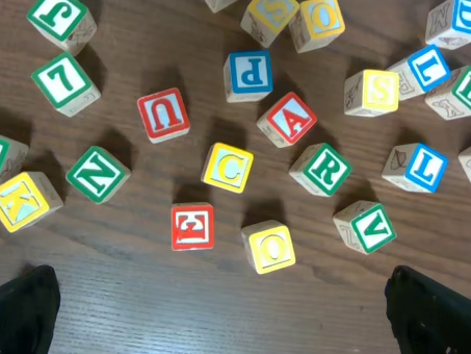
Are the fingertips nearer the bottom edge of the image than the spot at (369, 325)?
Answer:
no
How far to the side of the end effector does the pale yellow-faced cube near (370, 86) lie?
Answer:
115 mm to the right
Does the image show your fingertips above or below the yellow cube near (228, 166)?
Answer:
below
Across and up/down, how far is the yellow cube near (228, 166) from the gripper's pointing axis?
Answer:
6 mm to the right, 33 mm down
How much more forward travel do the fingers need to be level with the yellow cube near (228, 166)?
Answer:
145 mm
